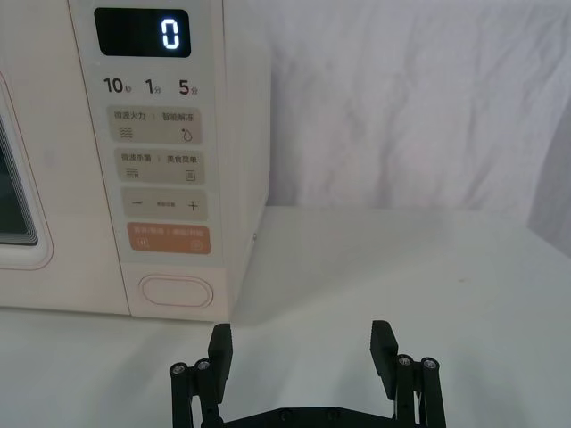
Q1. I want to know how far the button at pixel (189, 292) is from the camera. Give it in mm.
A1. Somewhere near 268 mm.

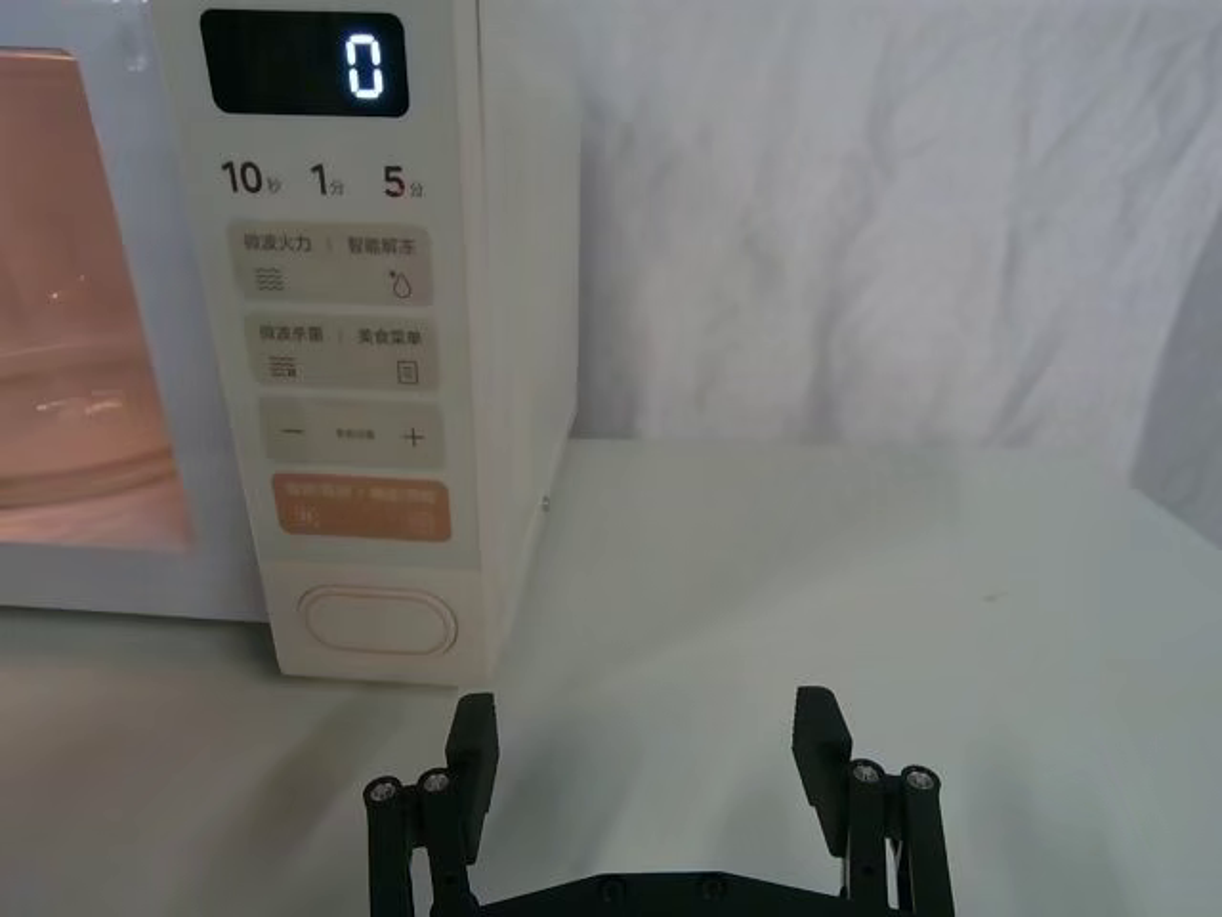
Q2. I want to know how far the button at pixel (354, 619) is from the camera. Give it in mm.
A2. Somewhere near 268 mm.

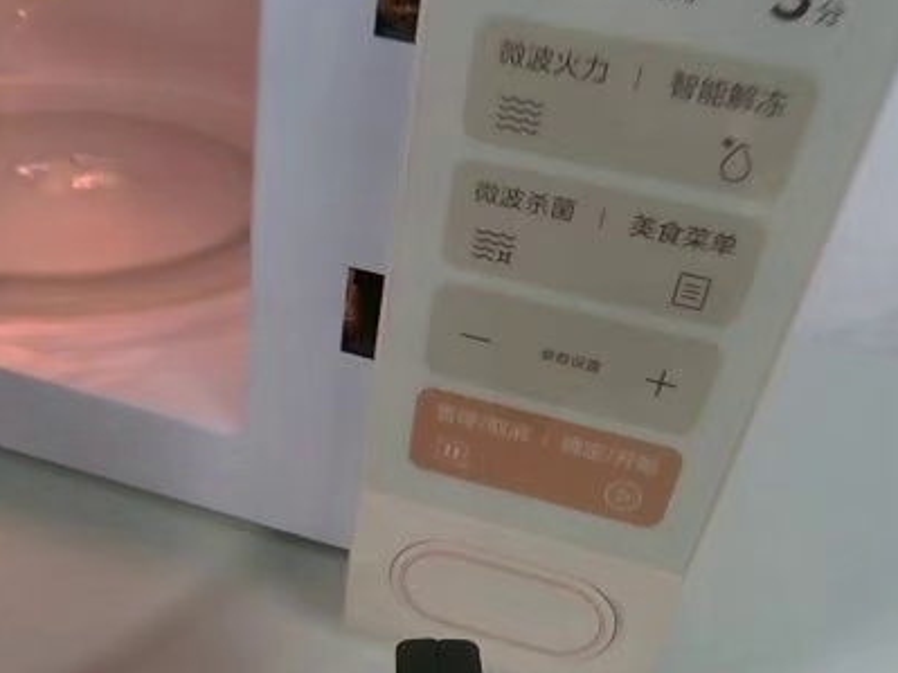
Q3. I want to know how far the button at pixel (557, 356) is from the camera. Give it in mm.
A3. Somewhere near 184 mm.

